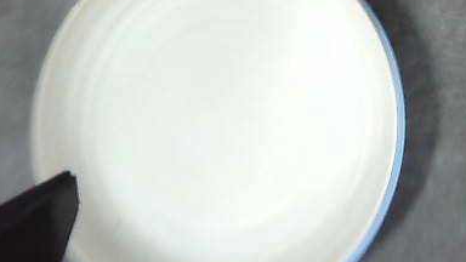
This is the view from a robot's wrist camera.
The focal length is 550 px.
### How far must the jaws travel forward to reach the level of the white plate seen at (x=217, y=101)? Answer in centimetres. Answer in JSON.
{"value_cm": 17}

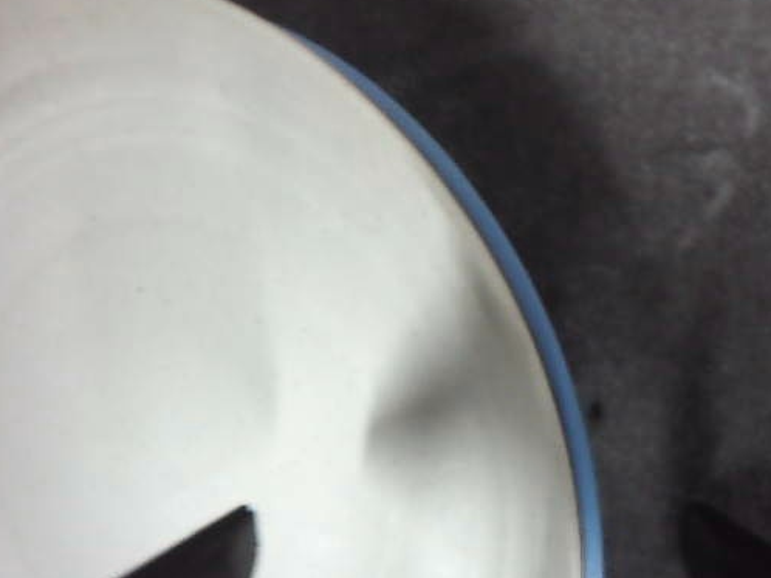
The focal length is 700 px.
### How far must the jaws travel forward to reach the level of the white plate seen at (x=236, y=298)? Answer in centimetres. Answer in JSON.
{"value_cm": 5}

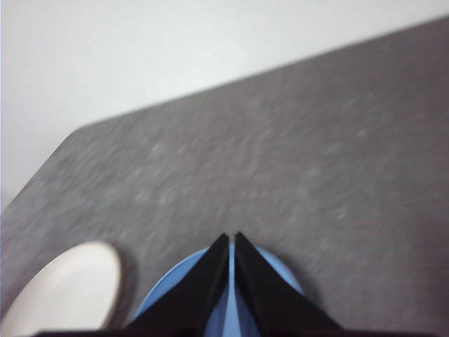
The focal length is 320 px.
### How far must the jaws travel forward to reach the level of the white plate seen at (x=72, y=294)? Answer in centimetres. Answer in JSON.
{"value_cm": 25}

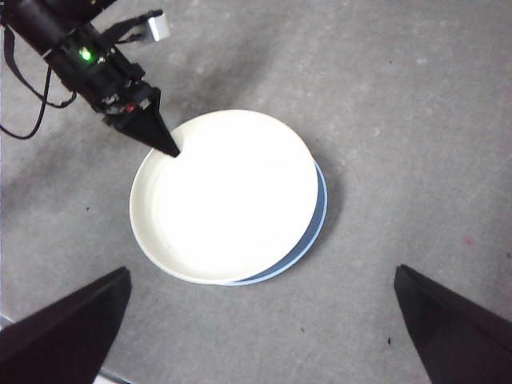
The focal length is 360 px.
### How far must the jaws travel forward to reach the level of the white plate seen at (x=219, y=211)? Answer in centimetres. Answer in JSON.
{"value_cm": 27}

